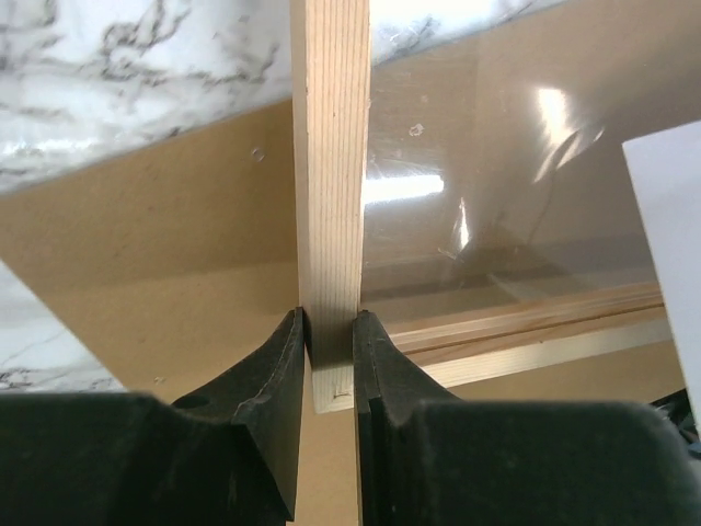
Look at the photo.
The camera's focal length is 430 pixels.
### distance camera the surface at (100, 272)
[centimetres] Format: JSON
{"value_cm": 15.6}

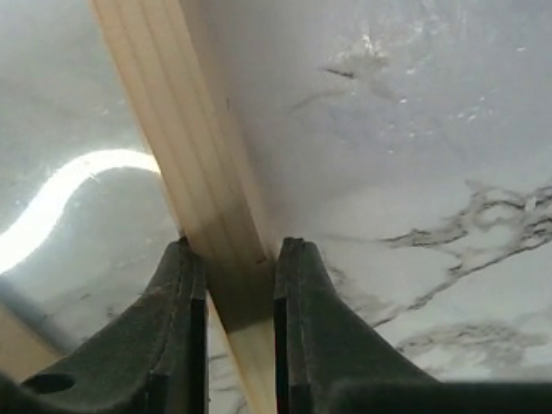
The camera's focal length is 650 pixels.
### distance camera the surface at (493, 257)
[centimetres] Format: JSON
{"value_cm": 17.8}

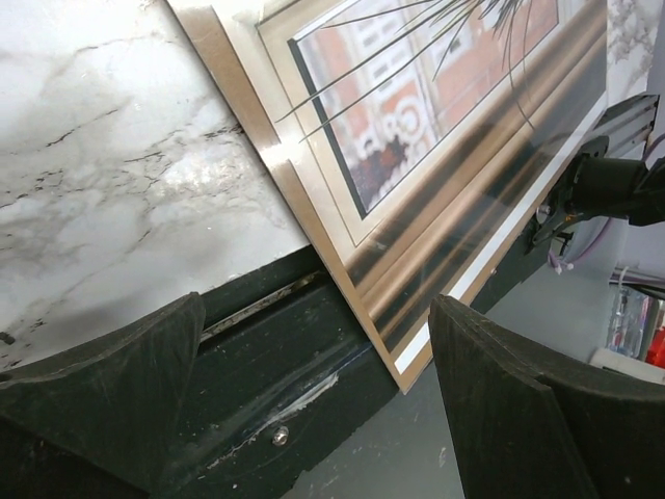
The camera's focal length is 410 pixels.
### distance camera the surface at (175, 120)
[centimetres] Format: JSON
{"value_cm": 15.4}

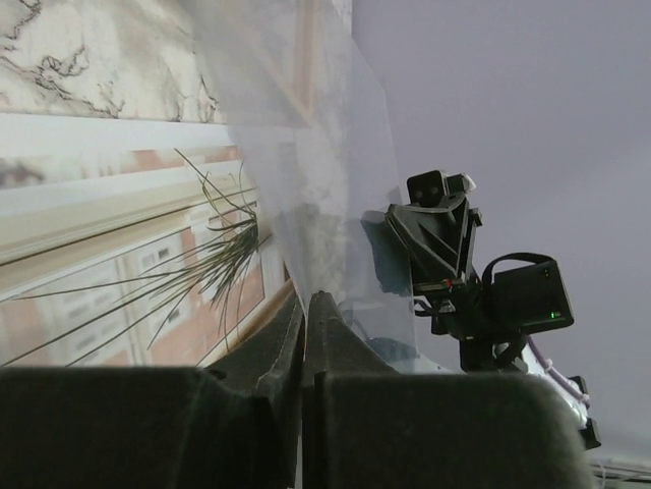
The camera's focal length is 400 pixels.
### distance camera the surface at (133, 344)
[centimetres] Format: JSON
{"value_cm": 22.5}

